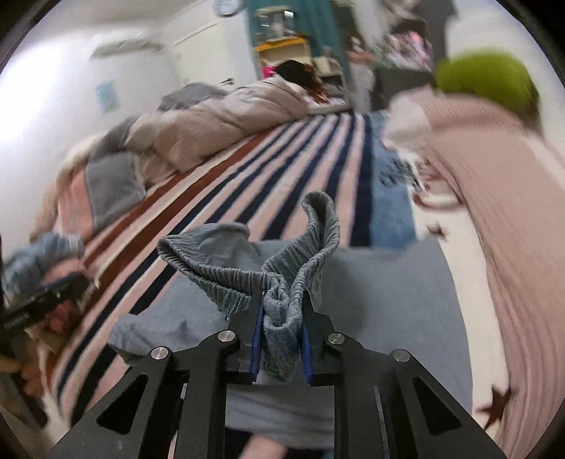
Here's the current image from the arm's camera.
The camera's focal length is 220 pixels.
Operator: Tell me the distance from the camera to the elastic waistband at 230,278.
Robot: Approximately 5.3 inches.
Operator: The spot at 155,356 vs the spot at 226,143: is the first one farther from the camera? Return a boolean.
Robot: false
Operator: How far away does the spot at 180,136 sit from the point where this was shot?
Robot: Maybe 24.8 inches.
Operator: Can you tell if the spot at 123,279 is closer to the camera than the spot at 434,359? Return a boolean.
Robot: false
